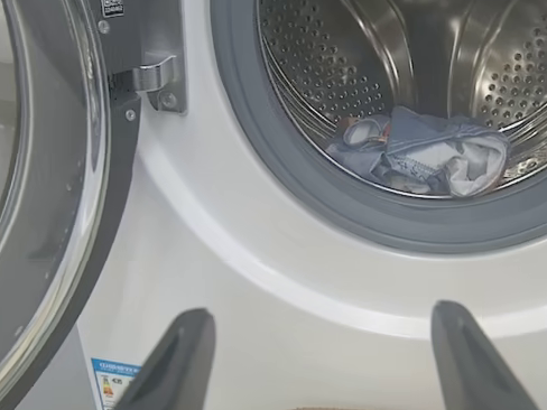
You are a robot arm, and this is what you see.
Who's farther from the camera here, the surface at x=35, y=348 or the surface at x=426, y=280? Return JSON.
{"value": "surface at x=426, y=280"}
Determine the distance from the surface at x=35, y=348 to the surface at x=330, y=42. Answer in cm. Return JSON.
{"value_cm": 47.4}
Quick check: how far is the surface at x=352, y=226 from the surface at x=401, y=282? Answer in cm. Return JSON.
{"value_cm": 6.6}
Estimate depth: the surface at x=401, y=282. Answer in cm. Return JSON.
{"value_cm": 43.3}
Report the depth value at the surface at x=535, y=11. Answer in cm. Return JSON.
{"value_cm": 56.8}
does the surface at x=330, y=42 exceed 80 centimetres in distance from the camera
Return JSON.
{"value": false}
